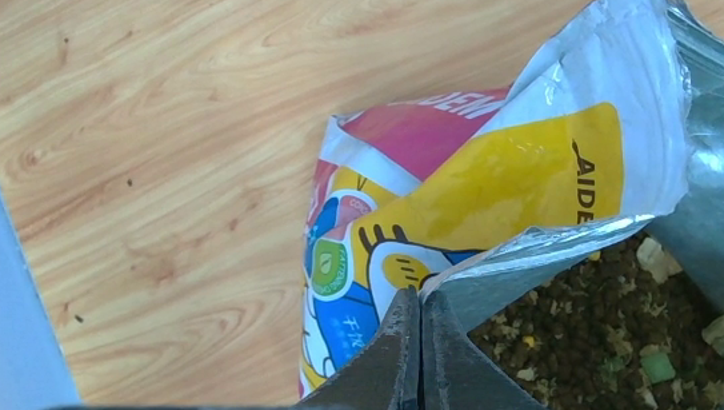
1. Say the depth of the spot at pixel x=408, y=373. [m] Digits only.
0.09
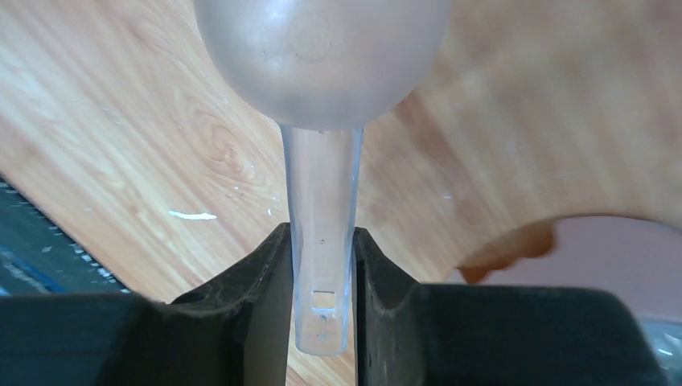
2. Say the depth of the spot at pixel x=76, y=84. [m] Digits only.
0.20
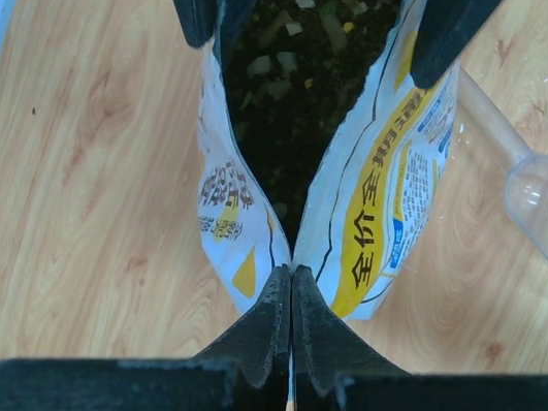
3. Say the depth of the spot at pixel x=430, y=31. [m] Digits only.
0.12
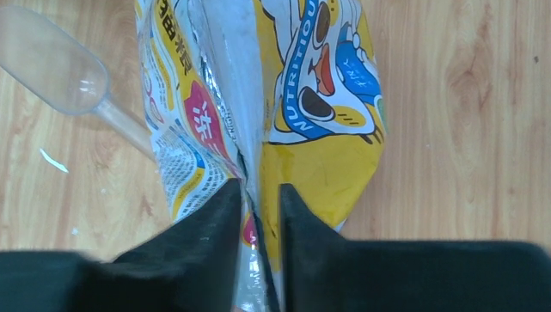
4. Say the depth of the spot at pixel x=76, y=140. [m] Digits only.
0.36
